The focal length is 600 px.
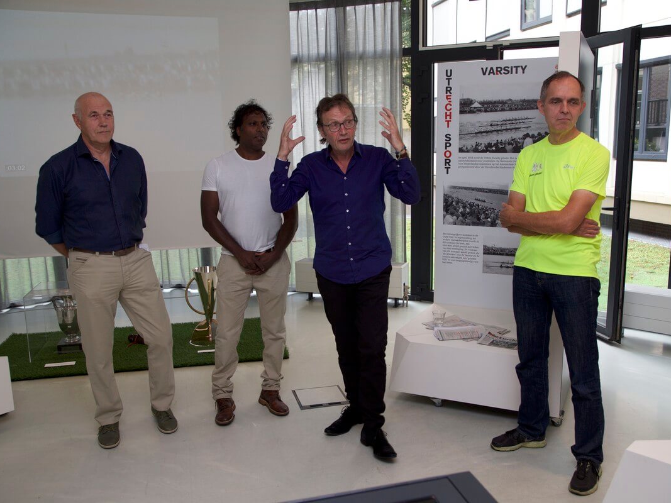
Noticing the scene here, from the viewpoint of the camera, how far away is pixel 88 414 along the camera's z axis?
11.2 ft

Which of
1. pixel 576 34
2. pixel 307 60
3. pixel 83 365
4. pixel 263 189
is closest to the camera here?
pixel 576 34

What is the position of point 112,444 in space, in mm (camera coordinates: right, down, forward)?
(-1093, 947, 2975)

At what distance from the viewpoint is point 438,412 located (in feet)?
10.6

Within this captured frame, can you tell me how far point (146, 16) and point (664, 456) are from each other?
4.53 meters

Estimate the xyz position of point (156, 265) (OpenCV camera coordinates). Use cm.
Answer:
(-183, 14, 618)

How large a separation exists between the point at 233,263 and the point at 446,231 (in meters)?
1.22

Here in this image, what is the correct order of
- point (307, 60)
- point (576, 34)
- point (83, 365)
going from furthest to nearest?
point (307, 60) > point (83, 365) > point (576, 34)

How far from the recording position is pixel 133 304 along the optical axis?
3.02m

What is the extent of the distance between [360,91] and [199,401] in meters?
3.22

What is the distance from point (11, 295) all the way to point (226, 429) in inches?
143

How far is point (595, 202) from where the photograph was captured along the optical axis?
244 cm

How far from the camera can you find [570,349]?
2470mm

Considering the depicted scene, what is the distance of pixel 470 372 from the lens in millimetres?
3118

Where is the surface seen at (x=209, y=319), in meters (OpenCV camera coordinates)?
(-0.94, 0.50, 4.52)

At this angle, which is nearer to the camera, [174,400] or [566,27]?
[174,400]

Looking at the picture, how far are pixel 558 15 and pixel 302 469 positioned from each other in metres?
4.02

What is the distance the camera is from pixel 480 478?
258cm

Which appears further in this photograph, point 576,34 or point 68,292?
point 68,292

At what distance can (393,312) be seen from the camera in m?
5.33

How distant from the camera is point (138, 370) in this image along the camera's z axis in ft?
13.3

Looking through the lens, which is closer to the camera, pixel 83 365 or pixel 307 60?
pixel 83 365

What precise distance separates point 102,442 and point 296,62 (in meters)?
3.90
